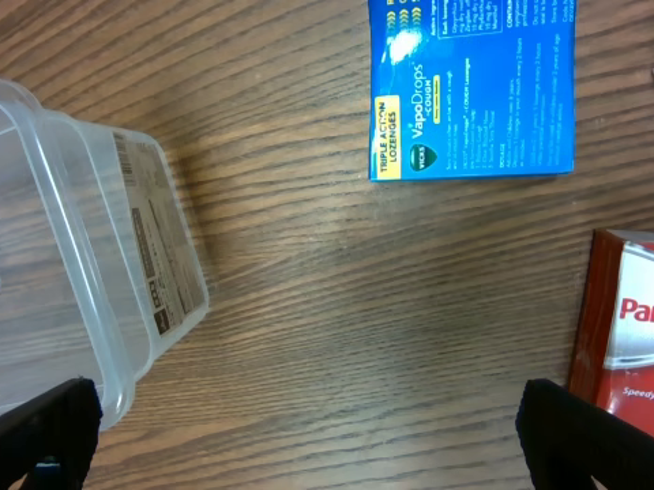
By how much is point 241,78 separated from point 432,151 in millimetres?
108

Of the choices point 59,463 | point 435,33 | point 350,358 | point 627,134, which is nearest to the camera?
point 59,463

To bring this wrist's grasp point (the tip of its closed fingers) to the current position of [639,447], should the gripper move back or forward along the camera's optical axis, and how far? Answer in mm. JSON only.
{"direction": "back", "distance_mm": 29}

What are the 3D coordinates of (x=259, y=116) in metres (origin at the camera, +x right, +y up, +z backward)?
(-0.035, 0.067, -0.228)

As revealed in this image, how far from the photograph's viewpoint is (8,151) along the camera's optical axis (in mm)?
232

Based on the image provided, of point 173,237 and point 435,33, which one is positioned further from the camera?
point 173,237

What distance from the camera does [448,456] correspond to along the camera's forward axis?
0.791 feet

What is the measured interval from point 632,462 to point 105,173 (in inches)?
7.00

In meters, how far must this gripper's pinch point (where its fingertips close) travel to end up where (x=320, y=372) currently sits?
0.156

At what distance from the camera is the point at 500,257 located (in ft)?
0.714

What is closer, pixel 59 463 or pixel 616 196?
pixel 59 463

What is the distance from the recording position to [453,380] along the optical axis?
0.765 feet

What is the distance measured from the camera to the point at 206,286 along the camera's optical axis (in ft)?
0.821

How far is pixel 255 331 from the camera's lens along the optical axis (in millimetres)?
250

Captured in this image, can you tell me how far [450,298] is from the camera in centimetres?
22.6

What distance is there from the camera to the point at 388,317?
0.234 metres

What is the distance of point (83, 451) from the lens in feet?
0.288

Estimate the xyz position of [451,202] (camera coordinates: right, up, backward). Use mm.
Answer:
(60, 21, -217)

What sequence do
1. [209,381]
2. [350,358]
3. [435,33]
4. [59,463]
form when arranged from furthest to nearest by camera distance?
[209,381] → [350,358] → [435,33] → [59,463]

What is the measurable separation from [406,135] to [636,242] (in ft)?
0.330

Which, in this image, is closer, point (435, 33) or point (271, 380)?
point (435, 33)

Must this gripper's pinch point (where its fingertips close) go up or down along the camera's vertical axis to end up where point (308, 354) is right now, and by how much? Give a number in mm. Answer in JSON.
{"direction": "down", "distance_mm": 27}

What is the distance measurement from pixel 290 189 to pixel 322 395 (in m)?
0.116

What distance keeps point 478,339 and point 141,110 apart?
218 millimetres

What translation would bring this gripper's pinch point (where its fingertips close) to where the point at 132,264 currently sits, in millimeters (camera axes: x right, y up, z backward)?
(-71, 27, -76)

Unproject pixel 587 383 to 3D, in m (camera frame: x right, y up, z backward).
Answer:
(0.116, -0.061, -0.202)

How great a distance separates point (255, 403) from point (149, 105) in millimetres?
181
